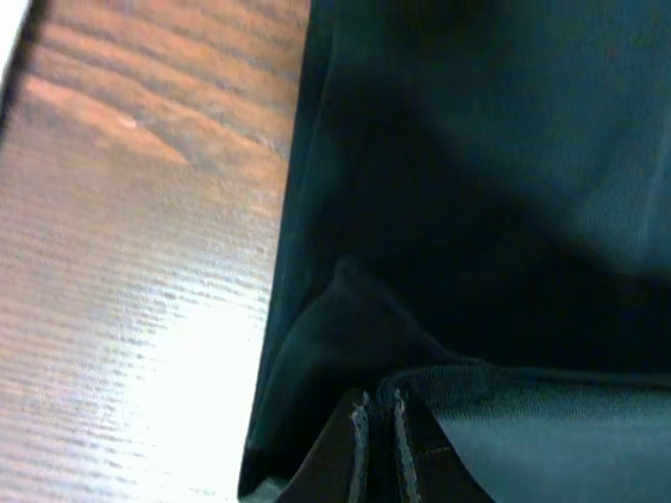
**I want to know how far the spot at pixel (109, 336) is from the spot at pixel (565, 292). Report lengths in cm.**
About 18.8 centimetres, straight-line.

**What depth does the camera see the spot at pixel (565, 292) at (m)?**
Roughly 0.186 metres from the viewpoint.

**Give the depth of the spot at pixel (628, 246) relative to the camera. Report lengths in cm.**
Depth: 18.4 centimetres.

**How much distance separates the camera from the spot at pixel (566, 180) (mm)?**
That's 181 millimetres.

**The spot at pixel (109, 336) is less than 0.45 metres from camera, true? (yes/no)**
yes

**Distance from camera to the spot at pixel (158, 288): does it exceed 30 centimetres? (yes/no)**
no

